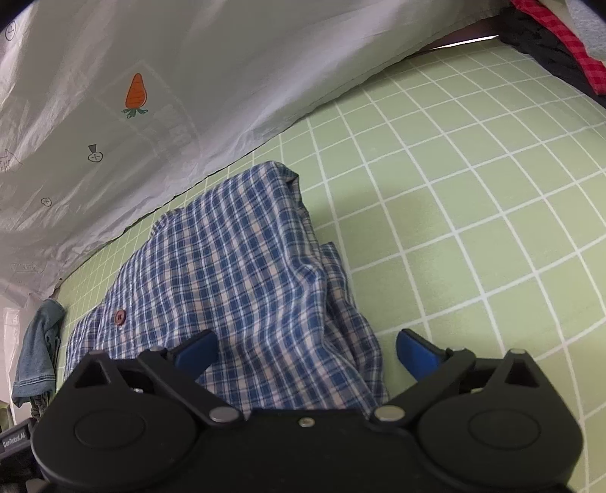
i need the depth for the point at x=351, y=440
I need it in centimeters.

I'd say 4.9 cm.

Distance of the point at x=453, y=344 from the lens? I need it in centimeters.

The depth is 13.6 cm.

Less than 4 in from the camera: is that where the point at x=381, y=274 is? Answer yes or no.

No.

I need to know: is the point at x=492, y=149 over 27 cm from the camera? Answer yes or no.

No.

